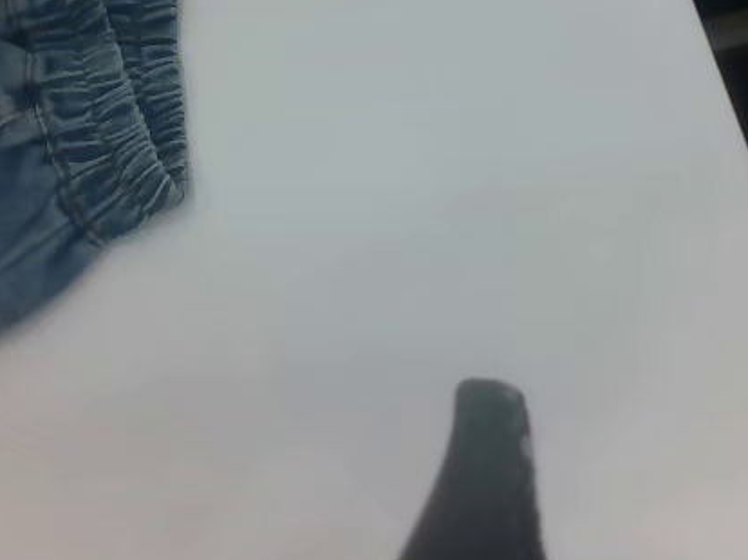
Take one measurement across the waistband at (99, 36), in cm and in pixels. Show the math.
Physical span ≈ 7.1 cm
Edges: (24, 41), (175, 33)
Apparent span = √((175 − 24)² + (41 − 33)²) = 151 px
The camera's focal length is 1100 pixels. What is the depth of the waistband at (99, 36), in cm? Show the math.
Depth = focal length × physical span ÷ apparent span = 1100 × 7.1 ÷ 151 = 51.7 cm
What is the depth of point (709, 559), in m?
0.401
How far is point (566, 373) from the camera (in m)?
0.442
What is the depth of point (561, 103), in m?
0.512
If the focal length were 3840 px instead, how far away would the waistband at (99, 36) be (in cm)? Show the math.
Depth = focal length × physical span ÷ apparent span = 3840 × 7.1 ÷ 151 = 180.6 cm
